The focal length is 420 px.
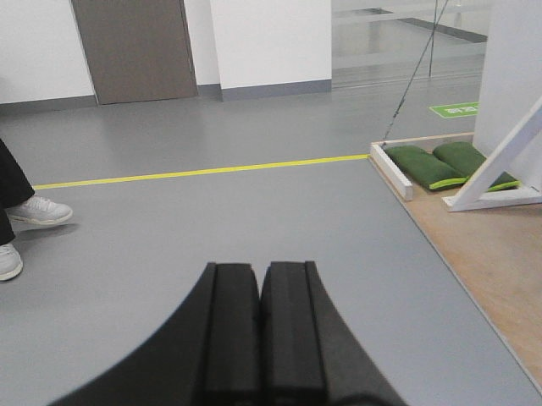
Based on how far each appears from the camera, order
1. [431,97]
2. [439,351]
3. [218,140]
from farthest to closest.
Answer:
[431,97], [218,140], [439,351]

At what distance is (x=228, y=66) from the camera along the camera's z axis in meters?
3.406

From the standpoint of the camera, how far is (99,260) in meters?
1.642

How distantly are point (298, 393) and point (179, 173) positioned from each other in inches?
89.28

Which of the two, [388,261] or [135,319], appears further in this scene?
[388,261]

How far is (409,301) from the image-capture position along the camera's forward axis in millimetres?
1303

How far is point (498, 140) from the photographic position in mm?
1948

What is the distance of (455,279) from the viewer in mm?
1370

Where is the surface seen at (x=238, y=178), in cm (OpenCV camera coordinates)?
(-11.2, -2.3, 218.2)

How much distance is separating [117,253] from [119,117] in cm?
196.1

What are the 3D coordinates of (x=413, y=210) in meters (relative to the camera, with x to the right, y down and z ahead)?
(0.639, 0.112, 1.743)

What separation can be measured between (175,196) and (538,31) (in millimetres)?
1682

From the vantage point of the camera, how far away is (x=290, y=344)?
97 mm

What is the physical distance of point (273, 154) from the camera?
2.438 m

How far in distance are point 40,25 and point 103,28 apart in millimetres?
504

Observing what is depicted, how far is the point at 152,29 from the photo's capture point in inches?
136.75

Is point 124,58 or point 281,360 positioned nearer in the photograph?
point 281,360

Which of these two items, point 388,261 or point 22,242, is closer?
point 388,261

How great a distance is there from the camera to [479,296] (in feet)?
4.196

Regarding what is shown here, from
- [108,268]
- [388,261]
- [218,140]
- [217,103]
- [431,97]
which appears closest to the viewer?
[388,261]

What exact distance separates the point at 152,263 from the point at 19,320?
45.8cm

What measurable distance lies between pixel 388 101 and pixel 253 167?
1398mm

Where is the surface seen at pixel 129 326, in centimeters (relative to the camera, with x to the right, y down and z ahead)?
(-40.3, 44.8, 131.2)
